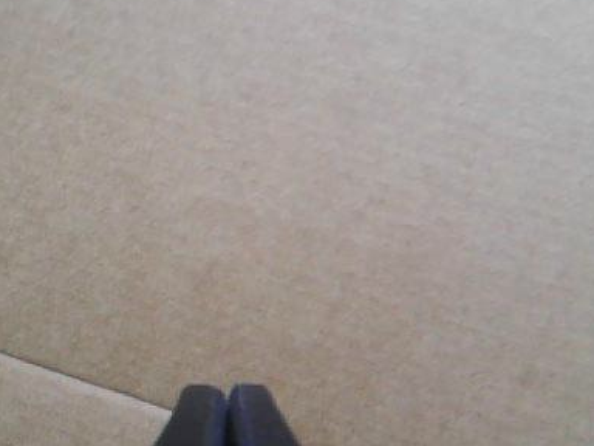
- sensor-to-point (279, 423) distance (inches): 4.1
- camera depth of point (573, 20) (inches): 12.0
- point (593, 349) depth (from camera) (inches): 10.7
- point (364, 19) distance to camera (inches): 11.7
